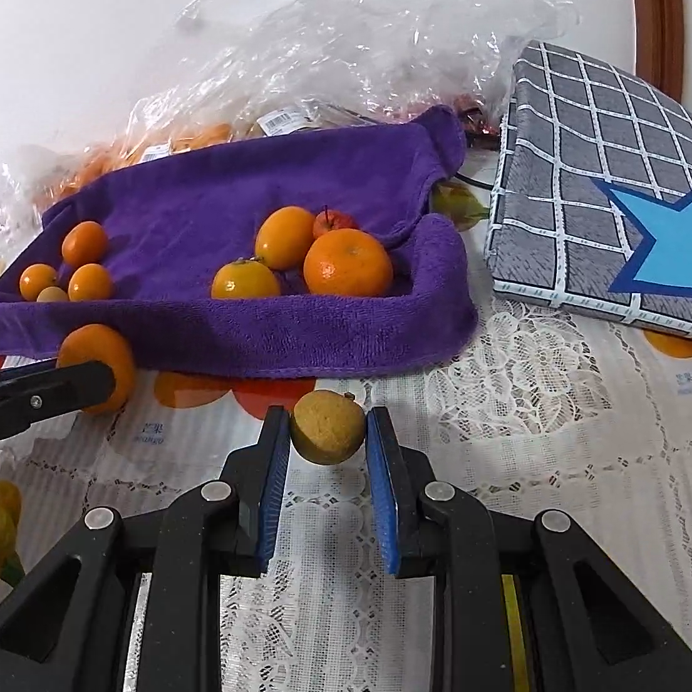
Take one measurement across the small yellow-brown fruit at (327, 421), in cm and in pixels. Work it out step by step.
Actual size ~ 2.3 cm
Edge pixels: (327, 390), (327, 465)
Size in the image = 465 - 390 = 75 px
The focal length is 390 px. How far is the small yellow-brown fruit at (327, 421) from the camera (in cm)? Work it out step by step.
Distance = focal length * actual size / size in the image = 390 * 2.3 / 75 = 12.0 cm
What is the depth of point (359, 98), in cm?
31.9
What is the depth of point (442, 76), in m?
0.270
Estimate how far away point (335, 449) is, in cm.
10.9
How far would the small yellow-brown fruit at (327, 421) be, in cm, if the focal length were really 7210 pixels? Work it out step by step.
Distance = focal length * actual size / size in the image = 7210 * 2.3 / 75 = 221.1 cm
